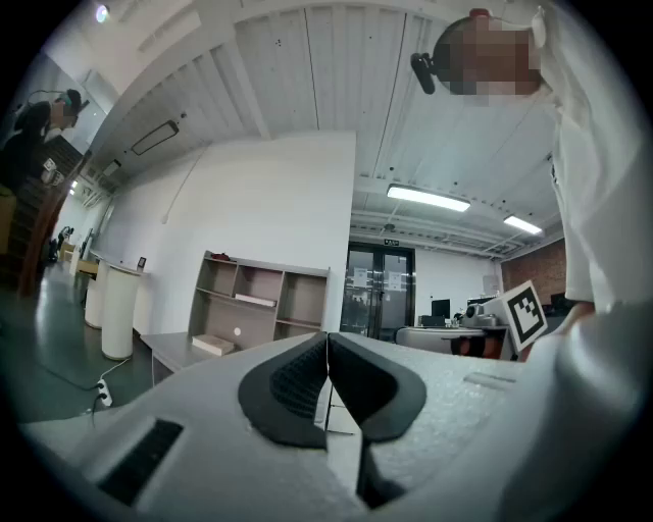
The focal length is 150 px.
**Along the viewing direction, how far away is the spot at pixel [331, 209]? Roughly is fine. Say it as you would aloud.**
One hundred eleven centimetres

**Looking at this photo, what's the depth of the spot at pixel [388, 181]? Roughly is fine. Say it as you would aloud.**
Two hundred nine centimetres

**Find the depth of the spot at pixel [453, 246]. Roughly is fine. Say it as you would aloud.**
Three hundred thirteen centimetres

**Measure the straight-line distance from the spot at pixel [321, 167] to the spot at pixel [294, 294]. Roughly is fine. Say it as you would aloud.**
One hundred nine centimetres

